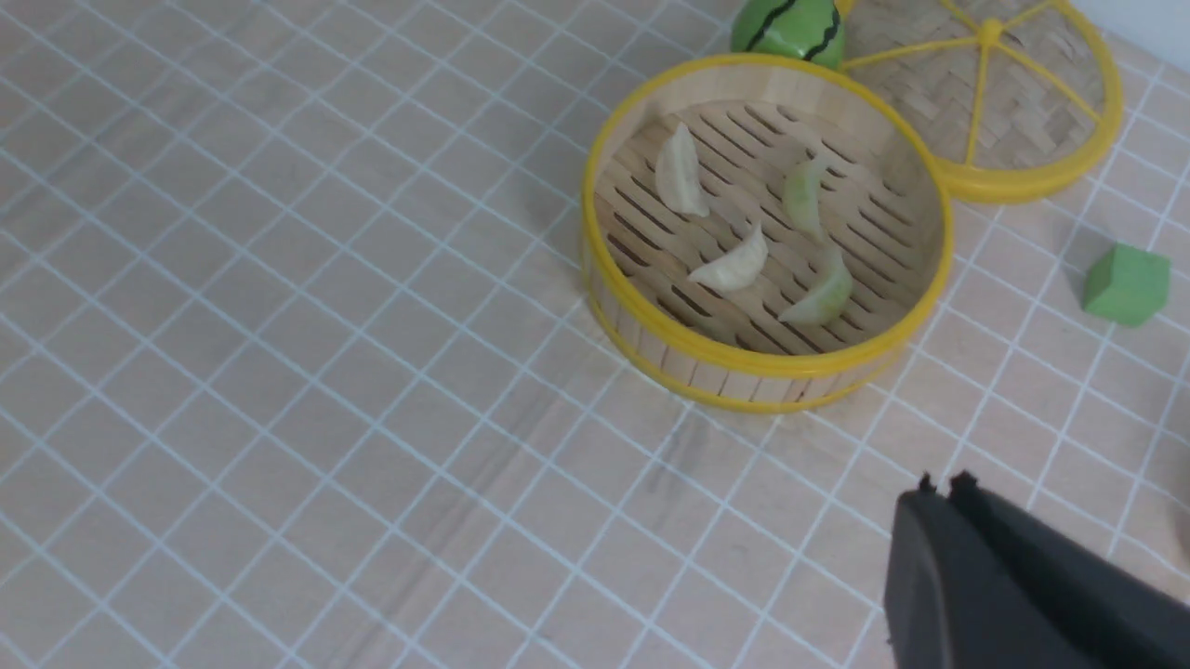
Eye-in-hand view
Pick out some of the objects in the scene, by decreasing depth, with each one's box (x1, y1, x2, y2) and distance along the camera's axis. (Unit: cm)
- woven steamer lid: [841, 0, 1122, 203]; 58.5 cm
- bamboo steamer basket: [582, 54, 953, 413]; 57.1 cm
- white dumpling: [655, 123, 709, 216]; 52.5 cm
- green block: [1083, 243, 1170, 327]; 52.2 cm
- white dumpling: [688, 222, 768, 292]; 50.0 cm

